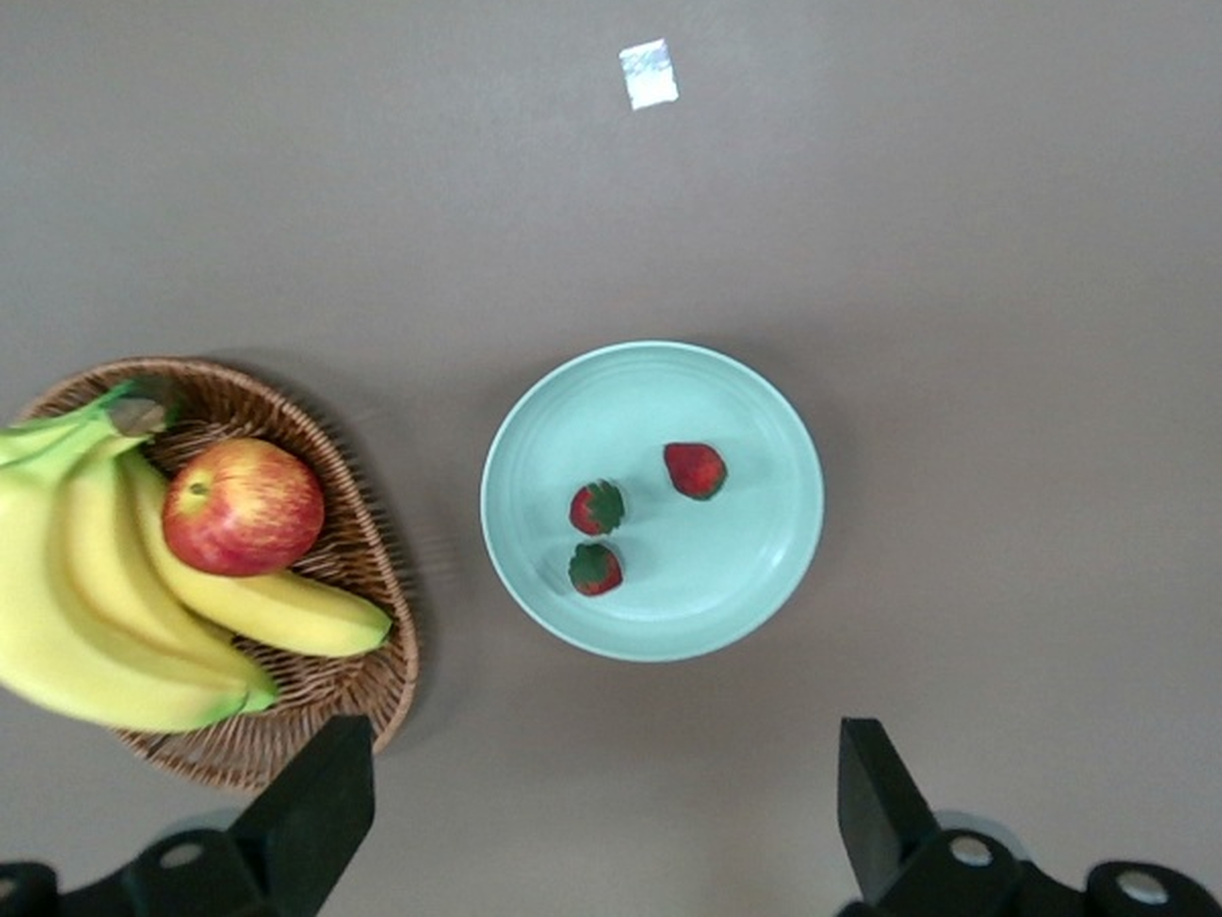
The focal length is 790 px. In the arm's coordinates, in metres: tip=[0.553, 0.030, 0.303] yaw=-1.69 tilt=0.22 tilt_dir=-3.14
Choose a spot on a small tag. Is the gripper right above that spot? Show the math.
Small tag: at (650, 76)
Going straight down, the gripper lands at: (624, 387)
Gap right in the image ≈ 0.019 m
Gap up in the image ≈ 0.165 m
Image right, in the arm's axes = (cos(yaw), sin(yaw)) = (cos(-1.69), sin(-1.69)) = (-0.119, -0.993)
Image up, in the arm's axes = (-sin(yaw), cos(yaw)) = (0.993, -0.119)
Move = gap right × image right + gap up × image up = 0.019 × (-0.119, -0.993) + 0.165 × (0.993, -0.119) = (0.162, -0.039) m
New position = tip + move = (0.553, 0.030) + (0.162, -0.039) = (0.715, -0.009) m
Distance to move = √(0.162² + (-0.039)²) = 0.167 m
Lined up (within 0.02 m)? 0.167 ≥ 0.02, so no
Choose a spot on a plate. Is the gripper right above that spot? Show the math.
Plate: at (612, 414)
Going straight down, the gripper lands at: (624, 387)
Gap right in the image ≈ -0.008 m
Gap up in the image ≈ -0.016 m
Image right, in the arm's axes = (cos(yaw), sin(yaw)) = (cos(-1.69), sin(-1.69)) = (-0.119, -0.993)
Image up, in the arm's axes = (-sin(yaw), cos(yaw)) = (0.993, -0.119)
Move = gap right × image right + gap up × image up = -0.008 × (-0.119, -0.993) + (-0.016) × (0.993, -0.119) = (-0.015, 0.010) m
New position = tip + move = (0.553, 0.030) + (-0.015, 0.010) = (0.538, 0.040) m
Distance to move = √((-0.015)² + 0.010²) = 0.018 m
Lined up (within 0.02 m)? 0.018 < 0.02, so yes
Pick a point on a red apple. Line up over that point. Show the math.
Red apple: at (243, 506)
Going straight down, the gripper lands at: (624, 387)
Gap right in the image ≈ -0.195 m
Gap up in the image ≈ -0.039 m
Image right, in the arm's axes = (cos(yaw), sin(yaw)) = (cos(-1.69), sin(-1.69)) = (-0.119, -0.993)
Image up, in the arm's axes = (-sin(yaw), cos(yaw)) = (0.993, -0.119)
Move = gap right × image right + gap up × image up = -0.195 × (-0.119, -0.993) + (-0.039) × (0.993, -0.119) = (-0.016, 0.198) m
New position = tip + move = (0.553, 0.030) + (-0.016, 0.198) = (0.537, 0.228) m
Distance to move = √((-0.016)² + 0.198²) = 0.199 m
Lined up to begin with (within 0.02 m)? 0.199 ≥ 0.02, so no
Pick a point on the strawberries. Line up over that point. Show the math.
Strawberries: at (595, 569)
Going straight down, the gripper lands at: (624, 387)
Gap right in the image ≈ -0.021 m
Gap up in the image ≈ -0.102 m
Image right, in the arm's axes = (cos(yaw), sin(yaw)) = (cos(-1.69), sin(-1.69)) = (-0.119, -0.993)
Image up, in the arm's axes = (-sin(yaw), cos(yaw)) = (0.993, -0.119)
Move = gap right × image right + gap up × image up = -0.021 × (-0.119, -0.993) + (-0.102) × (0.993, -0.119) = (-0.099, 0.033) m
New position = tip + move = (0.553, 0.030) + (-0.099, 0.033) = (0.454, 0.063) m
Distance to move = √((-0.099)² + 0.033²) = 0.104 m
Lined up to begin with (within 0.02 m)? 0.104 ≥ 0.02, so no
